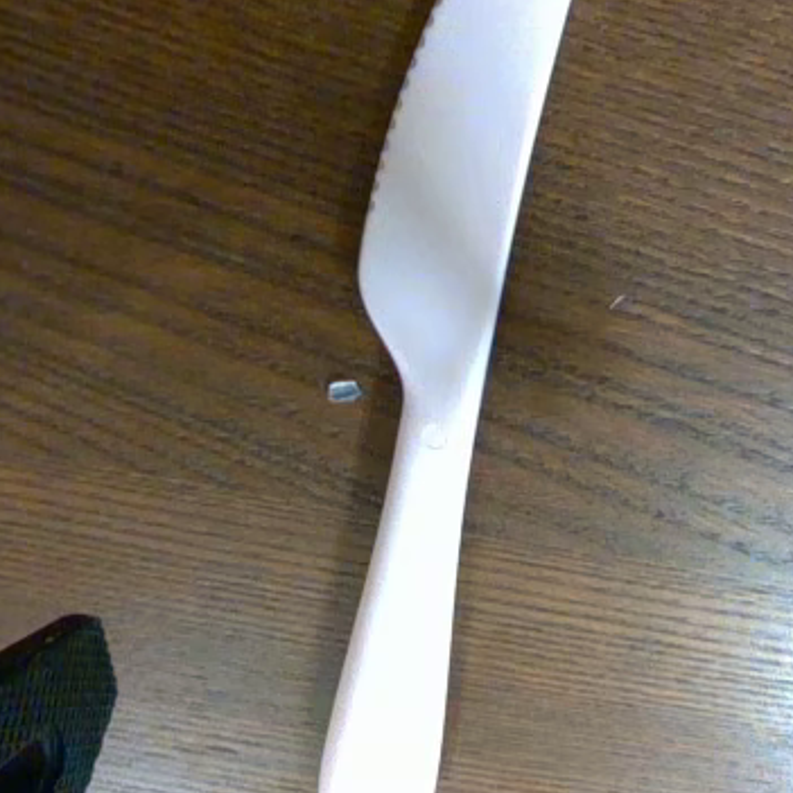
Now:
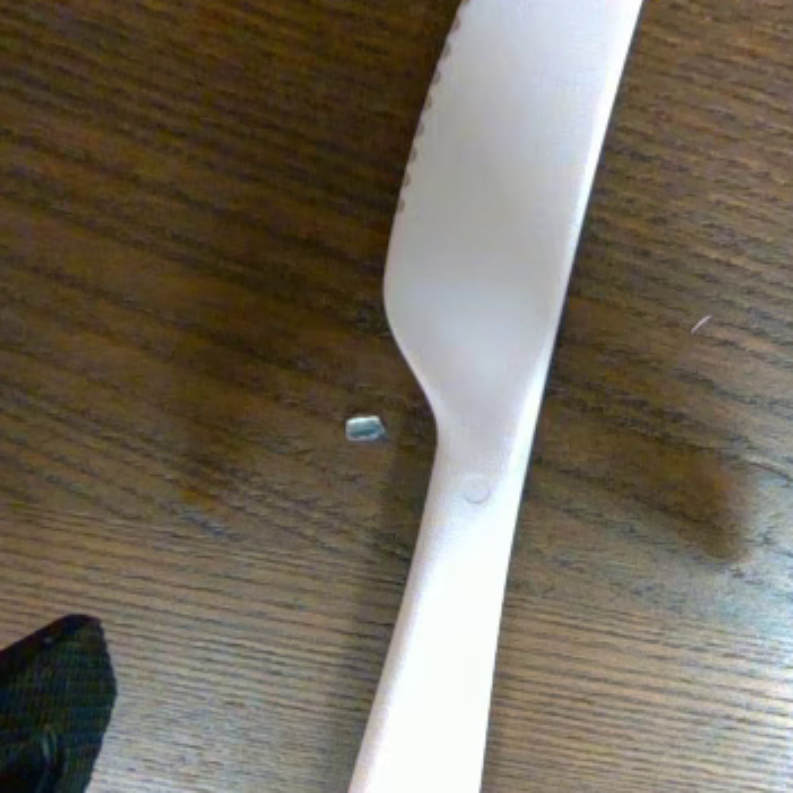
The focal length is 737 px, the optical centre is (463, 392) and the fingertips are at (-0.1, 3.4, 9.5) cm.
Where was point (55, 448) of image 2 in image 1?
[85, 412]
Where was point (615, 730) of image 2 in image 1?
[562, 656]
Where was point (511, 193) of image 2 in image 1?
[459, 198]
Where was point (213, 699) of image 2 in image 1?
[217, 633]
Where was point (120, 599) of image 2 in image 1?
[138, 544]
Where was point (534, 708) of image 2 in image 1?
[491, 637]
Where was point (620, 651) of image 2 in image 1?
[563, 584]
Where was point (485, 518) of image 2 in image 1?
[444, 467]
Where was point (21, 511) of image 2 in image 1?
[54, 467]
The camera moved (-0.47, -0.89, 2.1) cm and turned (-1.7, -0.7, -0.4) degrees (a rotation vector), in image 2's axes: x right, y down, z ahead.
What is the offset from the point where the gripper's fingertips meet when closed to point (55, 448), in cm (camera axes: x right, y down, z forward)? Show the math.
Match in image 1: (85, 412)
Lens distortion: small
With the camera's turn undone = (85, 412) rotated by (1.7, 0.7, 0.4) degrees = (96, 387)
Shift in y = 387 − 448 = -61 px
Pixels from centre = 387 − 392 = -5 px
Depth = (focal length × move down − pixels from centre × move ahead) / shift = (737 × (-0.89) − (-5) × 2.1) / (-61) = (-655.93 − (-10.5)) / (-61) = -645.43 / (-61) = 10.6 cm
Right of the camera = (x − centre x) × depth / focal length = (55 − 463) × 10.6 / 737 = -5.9 cm
Down from the camera = (y − centre y) × depth / focal length = (448 − 392) × 10.6 / 737 = 0.8 cm
Offset = (right, down, depth) − fingertips = (-5.9, 0.8, 10.6) − (-0.1, 3.4, 9.5) = (-5.8, -2.6, 1.1) cm
Between the fingers? no
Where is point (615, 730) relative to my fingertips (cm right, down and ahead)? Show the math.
Match in image 1: (562, 656)
Lens distortion: small
With the camera's turn undone = (562, 656) rotated by (1.7, 0.7, 0.4) degrees = (568, 633)
Shift in y = 633 − 730 = -97 px
Pixels from centre = 633 − 392 = 241 px
Depth = (focal length × move down − pixels from centre × move ahead) / shift = (737 × (-0.89) − 241 × 2.1) / (-97) = (-655.93 − 506.1) / (-97) = -1162.03 / (-97) = 12.0 cm
Right of the camera = (x − centre x) × depth / focal length = (615 − 463) × 12.0 / 737 = 2.5 cm
Down from the camera = (y − centre y) × depth / focal length = (730 − 392) × 12.0 / 737 = 5.5 cm
Offset = (right, down, depth) − fingertips = (2.5, 5.5, 12.0) − (-0.1, 3.4, 9.5) = (2.6, 2.1, 2.5) cm
Between the fingers? no
